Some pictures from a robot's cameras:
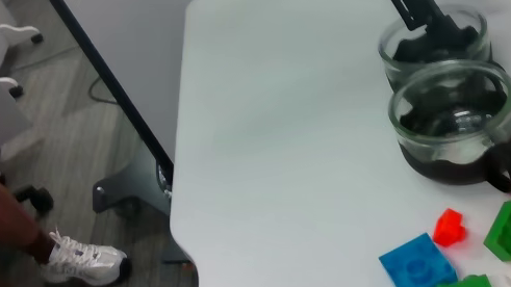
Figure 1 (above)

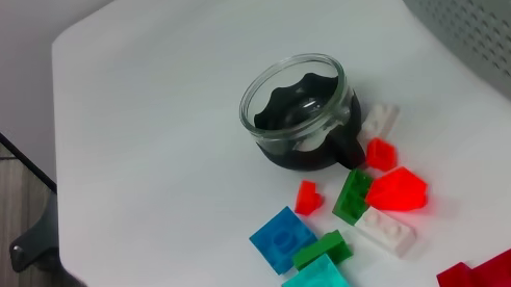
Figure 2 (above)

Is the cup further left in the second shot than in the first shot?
yes

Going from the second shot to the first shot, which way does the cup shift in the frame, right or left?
right

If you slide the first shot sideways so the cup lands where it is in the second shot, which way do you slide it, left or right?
left

